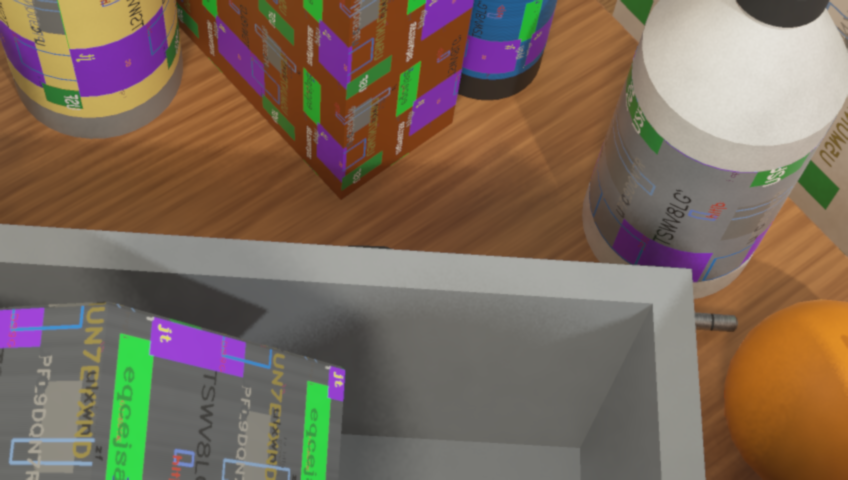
Which lies at a shorter distance from the camera: pixel <495, 199> or pixel <509, 275>? pixel <509, 275>
In the actual world, pixel <792, 269> is how far from pixel <312, 29>? Report lengths in millimeters. Just the number. 209
Estimate the camera's range to pixel <139, 48>. Report lengths in millimeters. Just the number. 508
I'd like to know the distance between pixel <139, 48> and pixel <566, 259>. Report lengths in millimeters. Just the number. 177
